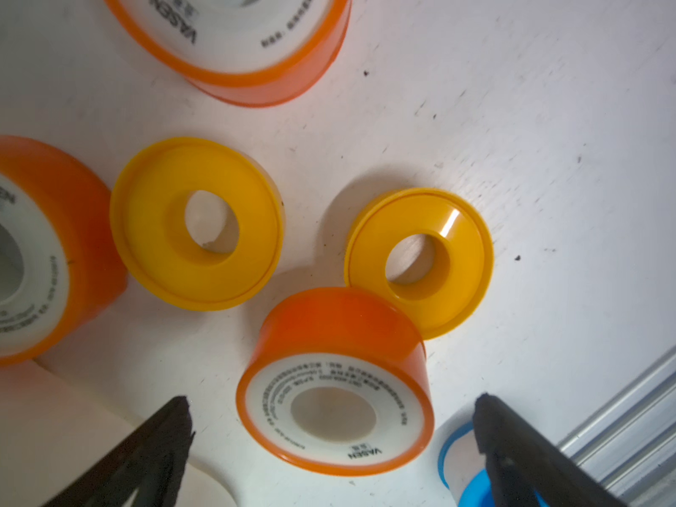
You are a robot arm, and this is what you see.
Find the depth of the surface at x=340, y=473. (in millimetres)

118

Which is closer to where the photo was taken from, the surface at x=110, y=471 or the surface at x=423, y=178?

surface at x=110, y=471

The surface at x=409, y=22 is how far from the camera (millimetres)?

99

